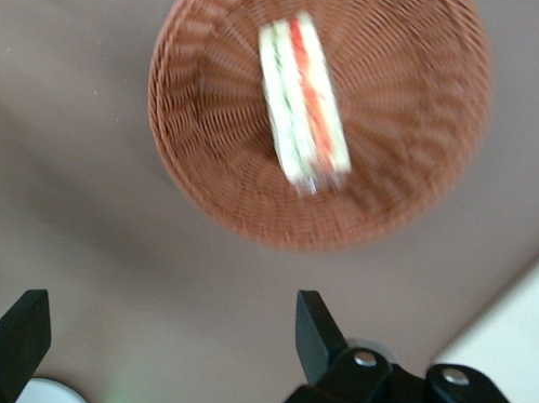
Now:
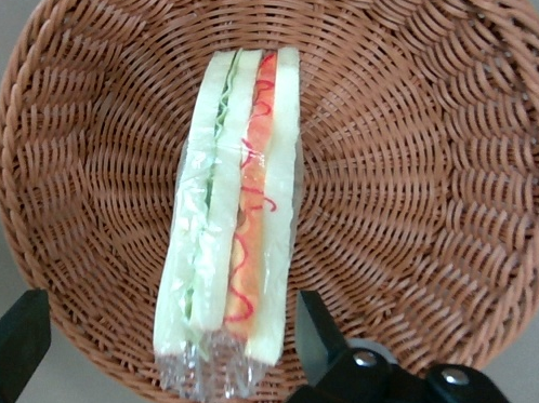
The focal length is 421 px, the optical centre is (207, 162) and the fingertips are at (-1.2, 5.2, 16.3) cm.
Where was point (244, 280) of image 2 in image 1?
[321, 134]
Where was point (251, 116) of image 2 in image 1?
[295, 57]
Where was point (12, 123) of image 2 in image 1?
[161, 106]
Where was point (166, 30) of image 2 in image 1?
[226, 26]
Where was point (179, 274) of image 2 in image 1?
[287, 136]
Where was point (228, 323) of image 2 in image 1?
[321, 154]
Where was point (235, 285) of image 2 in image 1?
[316, 136]
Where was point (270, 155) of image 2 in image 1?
[312, 73]
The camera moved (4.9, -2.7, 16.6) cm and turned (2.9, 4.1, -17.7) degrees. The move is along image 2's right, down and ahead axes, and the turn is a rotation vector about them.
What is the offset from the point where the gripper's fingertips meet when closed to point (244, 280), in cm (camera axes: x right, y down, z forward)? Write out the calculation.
Match in image 1: (321, 134)
Lens distortion: small
Corrected for the turn = (321, 134) rotated by (-2.9, -4.1, 17.7) degrees = (289, 186)
Parallax in y = 186 - 280 = -94 px
Pixels from centre = 186 - 162 = 24 px
Depth = (focal length · move down - pixels from centre · move ahead) / parallax = (421 · (-2.7) - 24 · 16.6) / (-94) = (-1136.7 - 398.4) / (-94) = -1535.1 / (-94) = 16.3 cm
Right of the camera = (x - centre x) · depth / focal length = (244 - 207) · 16.3 / 421 = 1.4 cm
Down from the camera = (y - centre y) · depth / focal length = (280 - 162) · 16.3 / 421 = 4.6 cm
Offset = (right, down, depth) - fingertips = (1.4, 4.6, 16.3) - (-1.2, 5.2, 16.3) = (2.6, -0.6, 0.0) cm
If I closed now, would that point be between the fingertips? maybe
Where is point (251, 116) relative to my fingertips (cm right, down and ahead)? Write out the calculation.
Match in image 1: (295, 57)
Lens distortion: small
Corrected for the turn = (295, 57) rotated by (-2.9, -4.1, 17.7) degrees = (287, 107)
Parallax in x = 287 - 251 = 36 px
Pixels from centre = 287 - 207 = 80 px
Depth = (focal length · move right - pixels from centre · move ahead) / parallax = (421 · 4.9 - 80 · 16.6) / 36 = (2062.9 - 1328) / 36 = 734.9 / 36 = 20.4 cm
Right of the camera = (x - centre x) · depth / focal length = (251 - 207) · 20.4 / 421 = 2.1 cm
Down from the camera = (y - centre y) · depth / focal length = (116 - 162) · 20.4 / 421 = -2.2 cm
Offset = (right, down, depth) - fingertips = (2.1, -2.2, 20.4) - (-1.2, 5.2, 16.3) = (3.3, -7.4, 4.1) cm
If I closed now, would that point be between the fingertips? no
